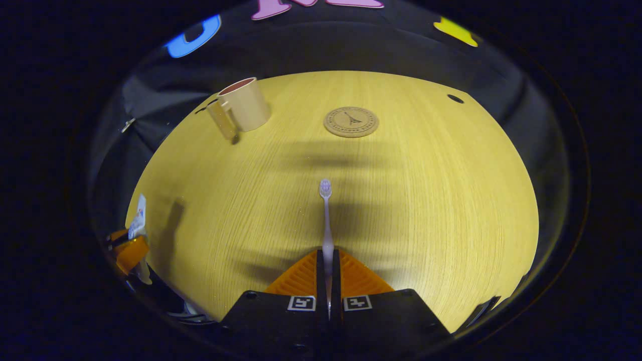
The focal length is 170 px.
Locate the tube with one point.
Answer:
(138, 224)

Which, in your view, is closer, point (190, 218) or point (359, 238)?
point (359, 238)

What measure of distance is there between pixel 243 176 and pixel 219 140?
0.148m

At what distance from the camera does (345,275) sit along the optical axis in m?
0.101

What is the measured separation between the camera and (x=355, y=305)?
0.194 feet

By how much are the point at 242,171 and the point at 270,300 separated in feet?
0.677

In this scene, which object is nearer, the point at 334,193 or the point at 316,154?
the point at 334,193

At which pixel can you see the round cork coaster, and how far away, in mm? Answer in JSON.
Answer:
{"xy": [351, 122], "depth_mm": 246}

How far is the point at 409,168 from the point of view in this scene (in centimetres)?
19.1

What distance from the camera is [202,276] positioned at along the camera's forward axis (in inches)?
5.53

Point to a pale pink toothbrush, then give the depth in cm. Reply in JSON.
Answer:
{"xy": [326, 221], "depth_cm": 16.6}

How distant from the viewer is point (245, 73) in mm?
426

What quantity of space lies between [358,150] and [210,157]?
266 millimetres

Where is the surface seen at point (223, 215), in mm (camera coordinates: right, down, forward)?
(-133, 46, 186)

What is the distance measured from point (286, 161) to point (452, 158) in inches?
10.11

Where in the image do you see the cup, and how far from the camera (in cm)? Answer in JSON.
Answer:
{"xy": [243, 105], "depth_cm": 22.2}

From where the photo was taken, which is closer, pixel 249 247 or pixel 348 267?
pixel 348 267

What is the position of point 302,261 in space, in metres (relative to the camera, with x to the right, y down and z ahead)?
(-0.016, 0.072, 0.121)

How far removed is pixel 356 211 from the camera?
6.74 inches

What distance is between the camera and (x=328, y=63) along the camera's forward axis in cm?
38.9

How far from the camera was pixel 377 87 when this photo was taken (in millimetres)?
318
